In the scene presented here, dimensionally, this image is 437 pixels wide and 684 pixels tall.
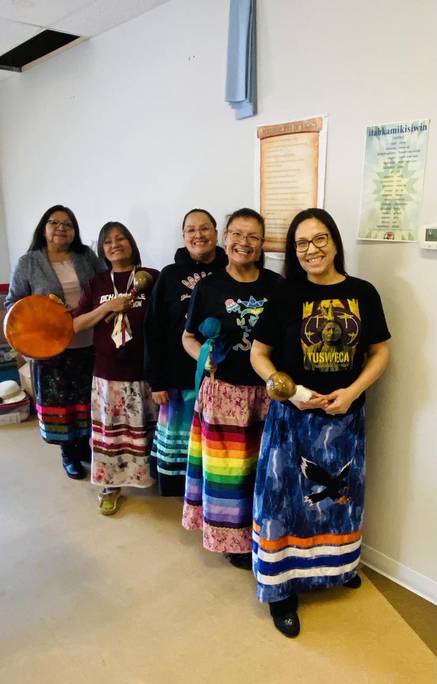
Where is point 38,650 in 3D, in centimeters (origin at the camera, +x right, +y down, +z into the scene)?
(-57, 98, 164)

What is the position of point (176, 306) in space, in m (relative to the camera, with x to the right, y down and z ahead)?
(-0.16, -0.14, 2.00)

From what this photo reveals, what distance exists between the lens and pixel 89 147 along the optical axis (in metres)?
3.17

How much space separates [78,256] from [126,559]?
4.63 ft

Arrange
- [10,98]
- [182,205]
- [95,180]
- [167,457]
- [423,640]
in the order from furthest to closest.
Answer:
[10,98] > [95,180] > [182,205] > [167,457] > [423,640]

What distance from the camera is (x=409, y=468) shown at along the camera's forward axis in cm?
183

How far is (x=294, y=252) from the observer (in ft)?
5.33

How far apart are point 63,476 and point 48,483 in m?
0.09

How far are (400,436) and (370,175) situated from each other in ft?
3.01

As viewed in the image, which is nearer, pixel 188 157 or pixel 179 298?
pixel 179 298

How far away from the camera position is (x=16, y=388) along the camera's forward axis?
3549 millimetres

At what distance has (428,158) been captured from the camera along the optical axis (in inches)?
62.4

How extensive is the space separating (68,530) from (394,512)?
138 centimetres

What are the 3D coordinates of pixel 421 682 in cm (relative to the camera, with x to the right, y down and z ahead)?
(60, 100, 151)

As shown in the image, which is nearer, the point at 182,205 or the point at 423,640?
the point at 423,640

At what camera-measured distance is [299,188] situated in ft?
6.47

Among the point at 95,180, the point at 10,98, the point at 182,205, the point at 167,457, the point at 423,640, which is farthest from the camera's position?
the point at 10,98

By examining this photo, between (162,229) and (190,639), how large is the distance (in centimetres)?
191

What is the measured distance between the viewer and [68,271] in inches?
98.2

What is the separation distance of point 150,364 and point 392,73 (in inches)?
52.3

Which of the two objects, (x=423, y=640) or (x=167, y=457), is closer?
(x=423, y=640)

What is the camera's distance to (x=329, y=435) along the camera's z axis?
165 centimetres

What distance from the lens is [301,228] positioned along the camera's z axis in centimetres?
157
